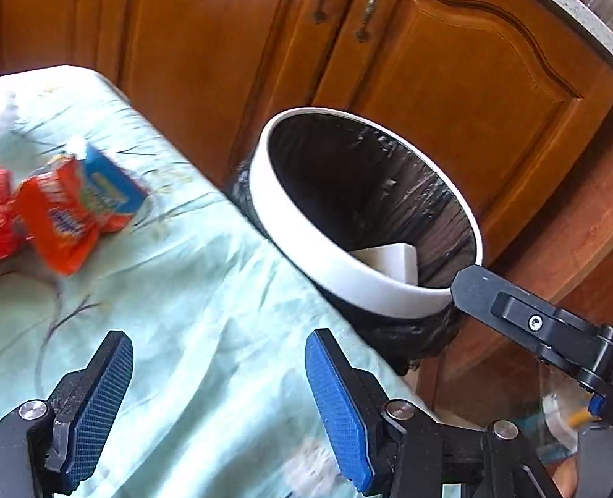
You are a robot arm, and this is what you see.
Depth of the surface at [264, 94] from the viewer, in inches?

Its depth is about 24.2 in.

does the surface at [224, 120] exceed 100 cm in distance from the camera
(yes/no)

no

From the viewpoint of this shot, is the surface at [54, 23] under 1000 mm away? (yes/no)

yes

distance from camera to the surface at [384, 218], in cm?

The camera is 39.1 cm from the surface at [384, 218].

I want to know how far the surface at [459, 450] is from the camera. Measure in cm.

7.5 cm.

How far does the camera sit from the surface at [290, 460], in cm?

15.8 cm, roughly.

